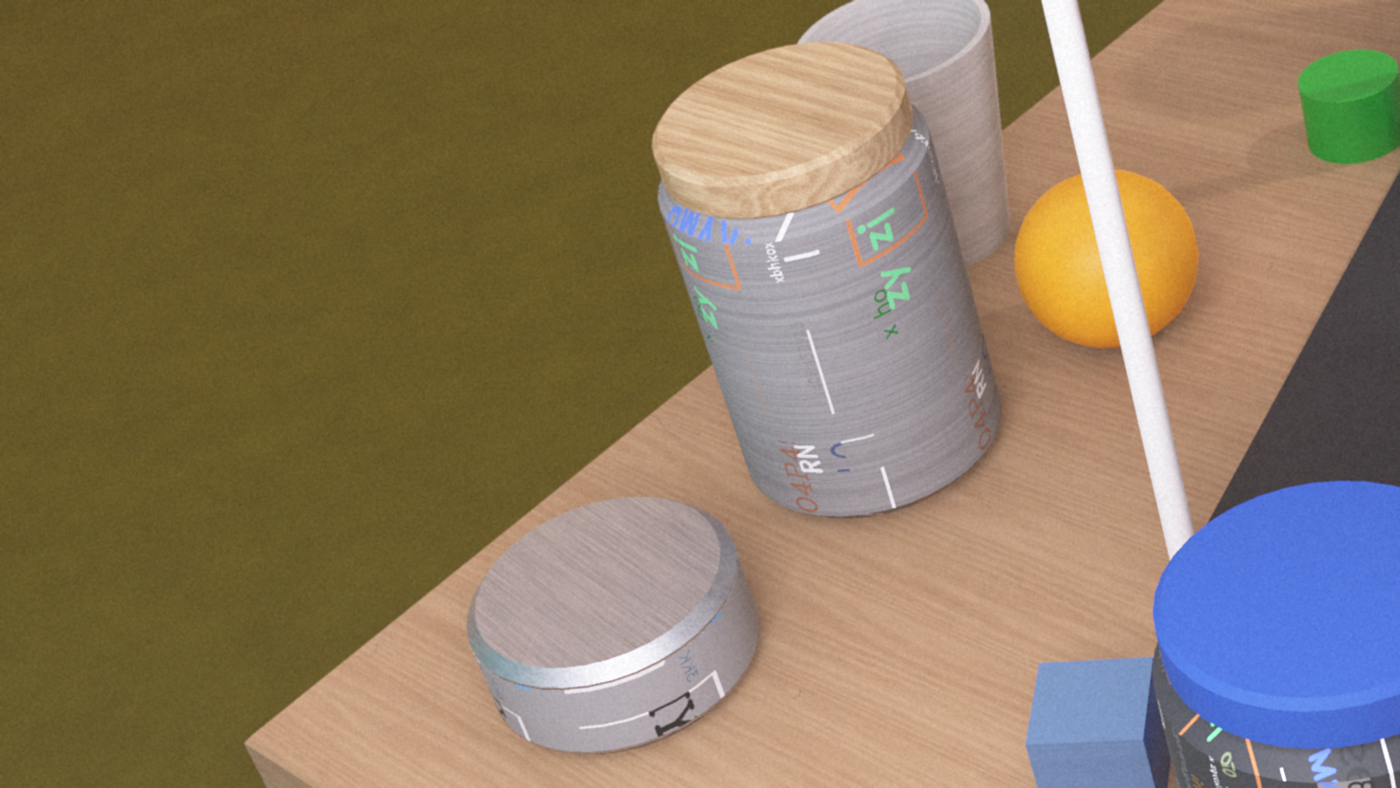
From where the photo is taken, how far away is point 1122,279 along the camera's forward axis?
2.302ft

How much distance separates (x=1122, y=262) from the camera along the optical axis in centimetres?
69.9

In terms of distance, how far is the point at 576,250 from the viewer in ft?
7.98

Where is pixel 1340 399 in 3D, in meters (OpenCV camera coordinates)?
(0.193, 0.002, 0.802)

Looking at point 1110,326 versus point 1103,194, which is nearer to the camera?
point 1103,194

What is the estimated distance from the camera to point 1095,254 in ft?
2.78

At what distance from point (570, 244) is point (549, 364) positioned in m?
0.19

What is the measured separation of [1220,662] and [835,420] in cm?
25.5

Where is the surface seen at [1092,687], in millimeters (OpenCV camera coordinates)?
(105, 78, 710)

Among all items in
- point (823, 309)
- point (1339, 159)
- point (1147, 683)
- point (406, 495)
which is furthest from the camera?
point (406, 495)

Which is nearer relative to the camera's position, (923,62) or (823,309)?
(823,309)

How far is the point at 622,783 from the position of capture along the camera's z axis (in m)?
0.78

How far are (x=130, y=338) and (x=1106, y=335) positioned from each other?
1801 millimetres

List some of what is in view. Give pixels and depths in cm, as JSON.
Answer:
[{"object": "jar", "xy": [827, 279], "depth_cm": 78.7}, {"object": "can", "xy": [614, 625], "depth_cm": 78.0}]

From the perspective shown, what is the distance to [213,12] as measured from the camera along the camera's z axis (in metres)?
3.09

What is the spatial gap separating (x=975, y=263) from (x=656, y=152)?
0.599ft

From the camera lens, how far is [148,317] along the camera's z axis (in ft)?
8.38

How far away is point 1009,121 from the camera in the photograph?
2.40m
